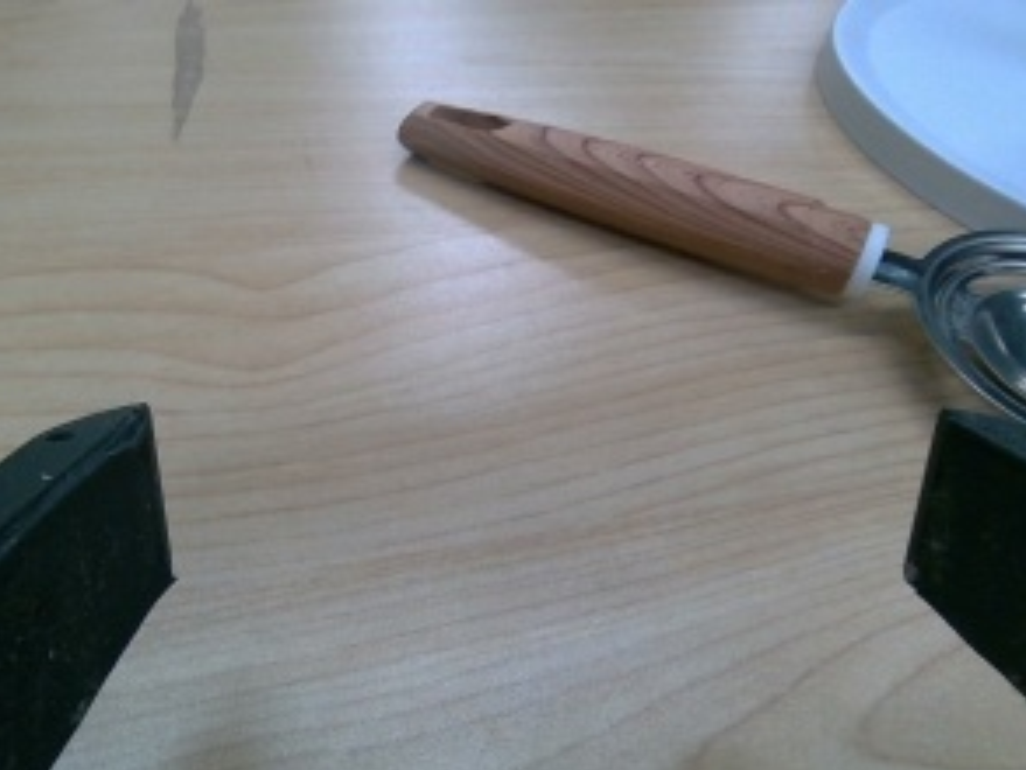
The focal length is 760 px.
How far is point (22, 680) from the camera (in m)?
0.065
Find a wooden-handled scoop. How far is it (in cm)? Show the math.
Pixel: (768, 246)
Endpoints: (411, 114), (876, 269)
Size in the image = sqrt((876 - 411)^2 + (269 - 114)^2) = 490 px
Real size ≈ 12.0 cm
Depth = focal length * real size / size in the image = 760 * 12.0 / 490 = 18.6 cm
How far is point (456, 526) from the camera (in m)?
0.135
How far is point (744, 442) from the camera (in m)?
0.152
